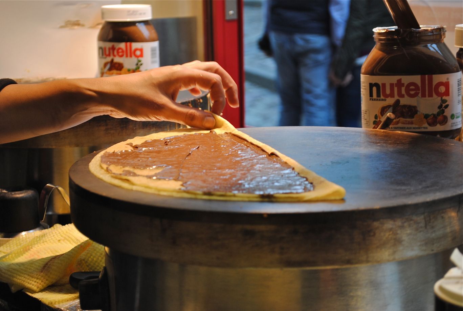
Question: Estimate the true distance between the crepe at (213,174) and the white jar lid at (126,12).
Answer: 0.5 metres.

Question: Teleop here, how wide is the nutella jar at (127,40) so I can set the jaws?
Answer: 0.1 metres.

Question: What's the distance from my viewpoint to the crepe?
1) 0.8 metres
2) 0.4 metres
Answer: 1)

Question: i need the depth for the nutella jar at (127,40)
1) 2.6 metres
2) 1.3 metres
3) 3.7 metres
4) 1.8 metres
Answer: 2)

